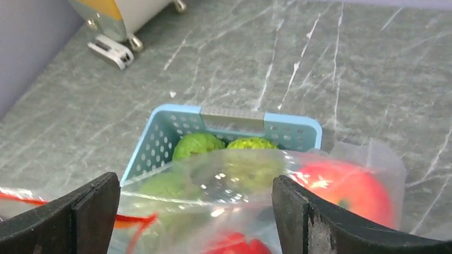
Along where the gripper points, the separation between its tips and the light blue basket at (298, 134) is 151 mm.
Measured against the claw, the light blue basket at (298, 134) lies right.
